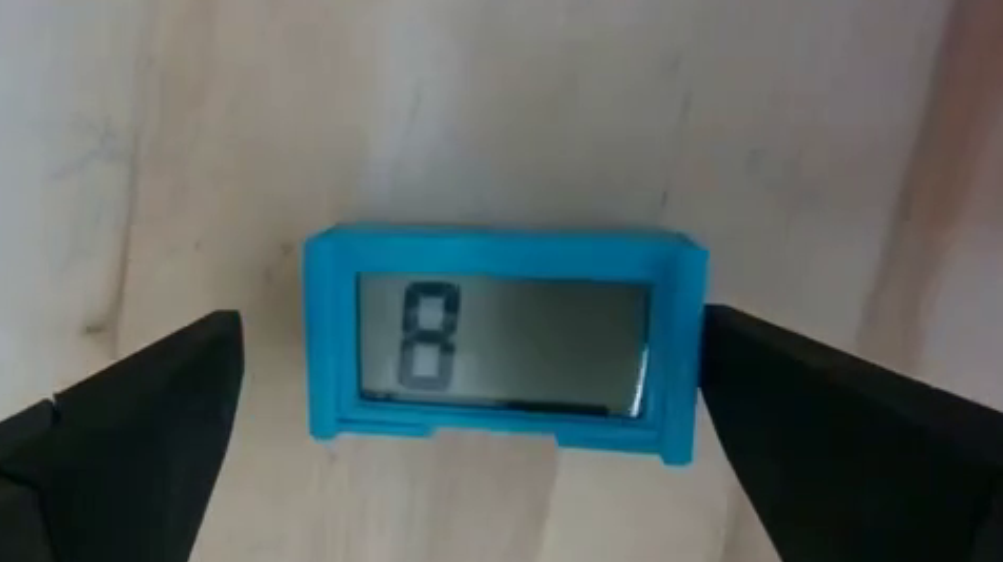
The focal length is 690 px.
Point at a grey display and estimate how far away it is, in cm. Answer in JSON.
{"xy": [473, 339], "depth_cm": 11.7}
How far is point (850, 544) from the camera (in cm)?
7.5
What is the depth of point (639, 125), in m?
0.12
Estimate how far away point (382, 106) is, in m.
0.13
